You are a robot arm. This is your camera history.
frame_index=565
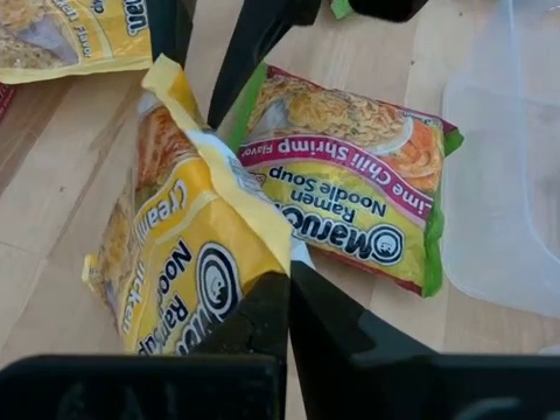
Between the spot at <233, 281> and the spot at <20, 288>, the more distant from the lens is the spot at <20, 288>.
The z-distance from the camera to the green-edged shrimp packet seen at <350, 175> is 0.219 metres.
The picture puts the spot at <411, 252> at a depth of 0.213 metres.
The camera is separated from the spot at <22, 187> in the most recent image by 0.215 metres.
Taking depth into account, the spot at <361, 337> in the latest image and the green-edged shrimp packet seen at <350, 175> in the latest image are 0.162 metres apart.
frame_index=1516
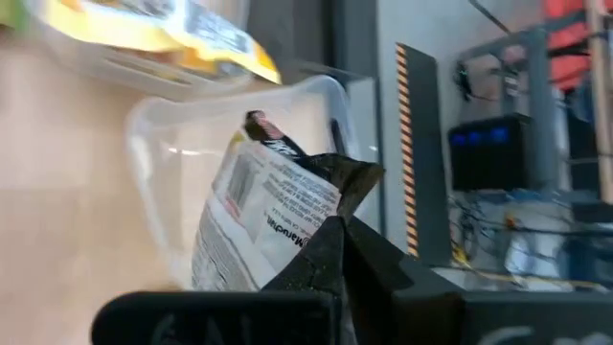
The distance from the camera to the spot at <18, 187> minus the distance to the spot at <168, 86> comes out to -0.054 metres.
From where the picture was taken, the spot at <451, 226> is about 2.163 metres away.
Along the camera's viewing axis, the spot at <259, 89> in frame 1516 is 0.331 metres out.
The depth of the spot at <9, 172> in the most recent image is 0.206 metres.
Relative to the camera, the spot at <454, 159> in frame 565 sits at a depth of 0.279 metres.
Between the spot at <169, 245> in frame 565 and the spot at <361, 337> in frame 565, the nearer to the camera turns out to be the spot at <361, 337> in frame 565.
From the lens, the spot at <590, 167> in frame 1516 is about 1.848 metres away.
